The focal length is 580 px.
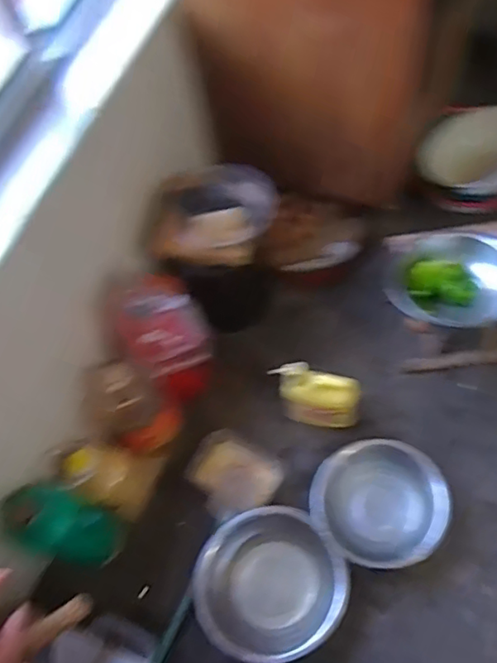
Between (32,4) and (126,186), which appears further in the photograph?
(32,4)

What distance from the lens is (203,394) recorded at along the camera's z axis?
52.38 inches

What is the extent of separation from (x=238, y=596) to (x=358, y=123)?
3.590 feet

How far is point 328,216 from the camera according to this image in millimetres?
1501

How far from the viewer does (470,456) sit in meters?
1.31

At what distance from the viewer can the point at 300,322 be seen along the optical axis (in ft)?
4.59

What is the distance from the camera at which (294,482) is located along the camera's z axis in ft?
4.27

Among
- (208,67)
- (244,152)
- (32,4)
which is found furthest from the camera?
(32,4)

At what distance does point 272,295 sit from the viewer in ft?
4.42

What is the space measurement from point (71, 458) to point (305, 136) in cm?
87.0

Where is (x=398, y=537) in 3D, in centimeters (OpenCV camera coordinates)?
(31.5, 43.4, 115.2)

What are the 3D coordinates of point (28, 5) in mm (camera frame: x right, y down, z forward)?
(-505, -756, 1520)

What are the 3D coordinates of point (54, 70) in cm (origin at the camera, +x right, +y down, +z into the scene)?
(-31.9, -43.4, 107.6)

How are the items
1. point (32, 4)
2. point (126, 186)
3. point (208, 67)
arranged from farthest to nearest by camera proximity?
point (32, 4) > point (208, 67) > point (126, 186)

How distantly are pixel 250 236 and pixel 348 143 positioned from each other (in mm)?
369

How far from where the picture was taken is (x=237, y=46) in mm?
1236

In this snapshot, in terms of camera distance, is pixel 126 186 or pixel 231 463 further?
pixel 231 463

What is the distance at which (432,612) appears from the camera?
110.8cm

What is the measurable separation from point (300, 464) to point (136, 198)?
0.66 meters

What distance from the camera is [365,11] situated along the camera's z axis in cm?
123.1

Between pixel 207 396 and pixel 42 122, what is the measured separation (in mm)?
620

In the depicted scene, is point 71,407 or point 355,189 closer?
point 71,407

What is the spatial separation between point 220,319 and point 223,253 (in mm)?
173
